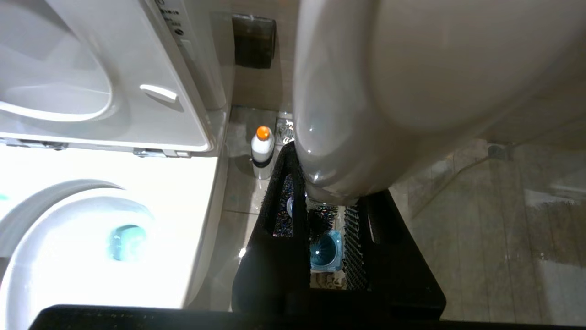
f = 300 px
Q1. Guess how far the point at (x=65, y=272) is from the lens. [millimeters] Roughly is fine. Tell me briefly.
A1. The point at (x=65, y=272) sits about 590 millimeters away.

Q2. Depth estimate for the point at (x=164, y=41), please. [millimeters] Roughly is fine. Tell me briefly.
A2. The depth is 322 millimeters.

Q3. What's the camera's distance to the point at (x=103, y=134)? [millimeters] Roughly is fine. Tell me briefly.
A3. 485 millimeters from the camera.

Q4. Which has more distance from the camera: the point at (x=527, y=273) or the point at (x=113, y=128)? Tell me briefly.
A4. Probably the point at (x=527, y=273).

